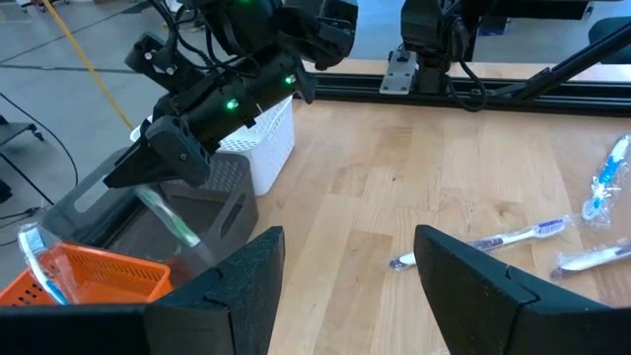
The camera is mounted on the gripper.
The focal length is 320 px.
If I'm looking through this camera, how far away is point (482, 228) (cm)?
35.0 cm.

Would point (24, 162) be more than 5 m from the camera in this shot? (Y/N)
N.

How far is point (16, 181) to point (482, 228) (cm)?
269.1 cm.

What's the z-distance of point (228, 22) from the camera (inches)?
9.6 in.

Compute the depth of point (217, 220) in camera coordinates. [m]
0.303 m.

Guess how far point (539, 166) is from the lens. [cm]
40.8 cm.

